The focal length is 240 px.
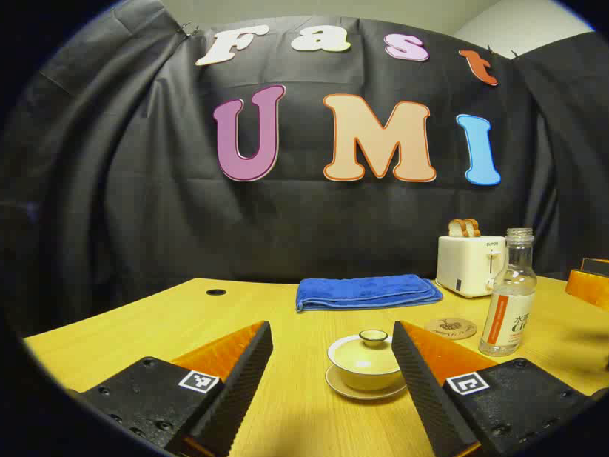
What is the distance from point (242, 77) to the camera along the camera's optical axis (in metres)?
0.64

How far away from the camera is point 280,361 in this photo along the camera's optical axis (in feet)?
0.82

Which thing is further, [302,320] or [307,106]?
[307,106]

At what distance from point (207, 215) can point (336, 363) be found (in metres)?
0.61

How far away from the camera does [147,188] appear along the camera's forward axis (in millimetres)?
573

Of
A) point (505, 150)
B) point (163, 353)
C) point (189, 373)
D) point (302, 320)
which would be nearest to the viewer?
point (189, 373)

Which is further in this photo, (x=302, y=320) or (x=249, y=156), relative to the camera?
(x=249, y=156)

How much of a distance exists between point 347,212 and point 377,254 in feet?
0.53

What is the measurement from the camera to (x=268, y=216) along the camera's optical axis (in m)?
0.66

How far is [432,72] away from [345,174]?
599 millimetres

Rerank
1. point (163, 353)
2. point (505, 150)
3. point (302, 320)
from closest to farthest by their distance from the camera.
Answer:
point (163, 353), point (302, 320), point (505, 150)

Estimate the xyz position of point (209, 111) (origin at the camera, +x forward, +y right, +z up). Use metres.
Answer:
(0.647, -0.324, 0.428)

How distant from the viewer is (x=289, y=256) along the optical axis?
26.27 inches

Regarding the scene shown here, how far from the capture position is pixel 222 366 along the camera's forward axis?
86 mm

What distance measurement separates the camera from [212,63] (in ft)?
2.11

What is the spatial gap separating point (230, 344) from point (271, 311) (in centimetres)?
35.4

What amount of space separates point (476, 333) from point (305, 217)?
521mm

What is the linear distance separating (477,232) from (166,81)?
1.09m

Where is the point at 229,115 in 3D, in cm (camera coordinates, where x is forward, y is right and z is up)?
(62.8, -24.3, 38.6)

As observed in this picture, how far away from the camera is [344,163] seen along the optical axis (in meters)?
0.63

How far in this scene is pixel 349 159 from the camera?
2.051 ft

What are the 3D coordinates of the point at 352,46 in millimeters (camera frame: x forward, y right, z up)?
(620, 150, 772)

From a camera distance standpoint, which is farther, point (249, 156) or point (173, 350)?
point (249, 156)
